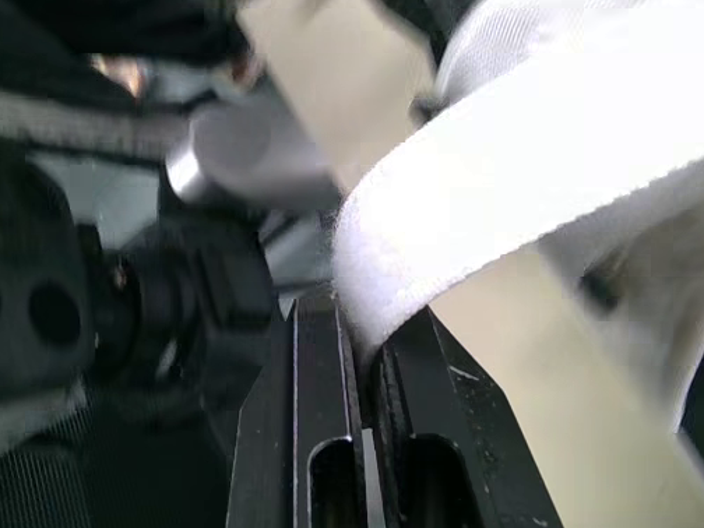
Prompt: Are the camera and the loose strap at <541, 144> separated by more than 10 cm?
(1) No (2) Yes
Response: (1)

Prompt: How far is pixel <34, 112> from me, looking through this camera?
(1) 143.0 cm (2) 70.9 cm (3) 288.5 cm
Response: (2)

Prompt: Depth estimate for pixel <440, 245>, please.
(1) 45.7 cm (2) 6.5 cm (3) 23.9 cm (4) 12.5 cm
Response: (2)

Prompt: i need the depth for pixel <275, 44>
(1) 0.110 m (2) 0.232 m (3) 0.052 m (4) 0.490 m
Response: (2)

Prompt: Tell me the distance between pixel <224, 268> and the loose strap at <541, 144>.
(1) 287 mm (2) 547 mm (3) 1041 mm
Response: (1)

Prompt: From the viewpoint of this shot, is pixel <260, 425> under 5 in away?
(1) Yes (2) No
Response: (1)

